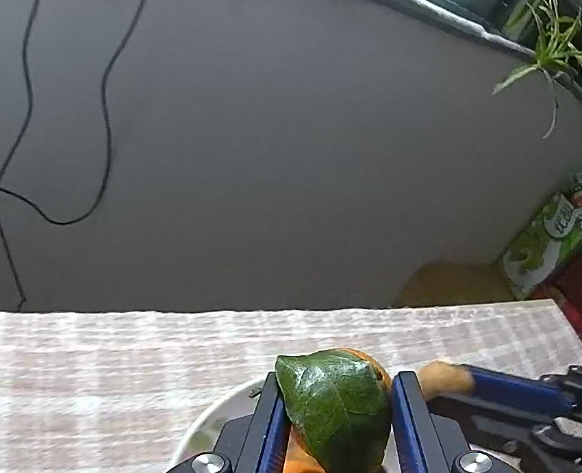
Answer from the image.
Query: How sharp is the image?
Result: Somewhat soft and grainy.
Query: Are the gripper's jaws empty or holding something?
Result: They are holding something dark green and shiny.
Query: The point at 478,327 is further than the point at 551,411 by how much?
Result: approximately 17.9 centimeters
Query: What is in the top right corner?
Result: It is a green plant with long, narrow leaves.
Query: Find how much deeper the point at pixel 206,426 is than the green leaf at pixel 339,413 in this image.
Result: approximately 6.6 centimeters
